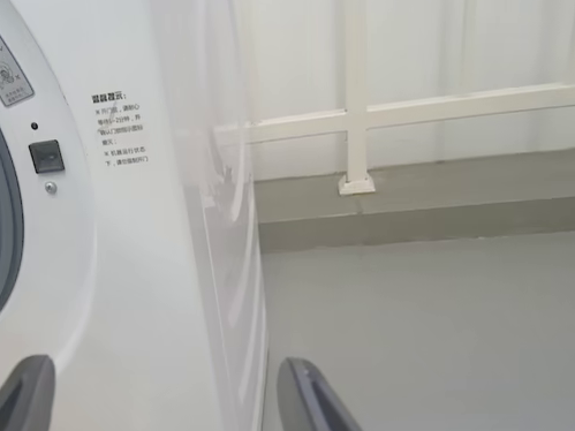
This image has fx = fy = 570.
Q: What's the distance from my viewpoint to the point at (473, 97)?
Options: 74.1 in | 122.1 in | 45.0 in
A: 45.0 in
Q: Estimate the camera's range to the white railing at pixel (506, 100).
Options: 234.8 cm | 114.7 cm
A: 114.7 cm
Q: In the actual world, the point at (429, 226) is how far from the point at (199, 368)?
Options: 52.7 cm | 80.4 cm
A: 80.4 cm
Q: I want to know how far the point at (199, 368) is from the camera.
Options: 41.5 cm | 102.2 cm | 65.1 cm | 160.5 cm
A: 41.5 cm
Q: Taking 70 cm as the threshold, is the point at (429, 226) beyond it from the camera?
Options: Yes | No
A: Yes
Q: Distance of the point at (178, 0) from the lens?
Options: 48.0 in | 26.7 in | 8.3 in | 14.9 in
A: 14.9 in
